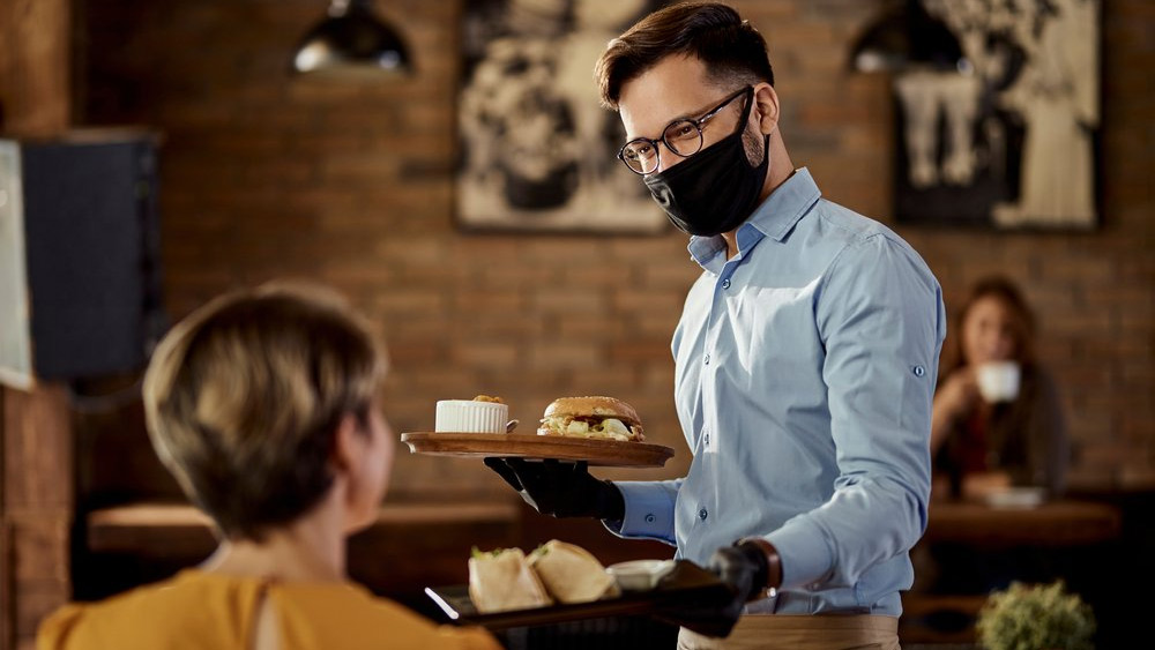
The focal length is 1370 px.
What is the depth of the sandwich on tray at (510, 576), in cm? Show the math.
Edge pixels: (469, 597), (550, 597)
True span ≈ 9.8 cm
Apparent span = 550 - 469 = 81 px
Depth = focal length · true span / apparent span = 1370 · 9.8 / 81 = 165.8 cm
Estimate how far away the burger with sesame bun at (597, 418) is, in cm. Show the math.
Edge pixels: (538, 422), (643, 429)
True span ≈ 17.6 cm
Apparent span = √((643 - 538)² + (429 - 422)²) = 105 px
Depth = focal length · true span / apparent span = 1370 · 17.6 / 105 = 229.6 cm
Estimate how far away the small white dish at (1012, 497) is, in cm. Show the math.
Edge pixels: (986, 498), (1046, 498)
True span ≈ 21.5 cm
Apparent span = 1046 - 986 = 60 px
Depth = focal length · true span / apparent span = 1370 · 21.5 / 60 = 490.9 cm
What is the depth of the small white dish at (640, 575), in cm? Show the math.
Edge pixels: (606, 571), (675, 565)
True span ≈ 8.2 cm
Apparent span = √((675 - 606)² + (571 - 565)²) = 69 px
Depth = focal length · true span / apparent span = 1370 · 8.2 / 69 = 162.8 cm
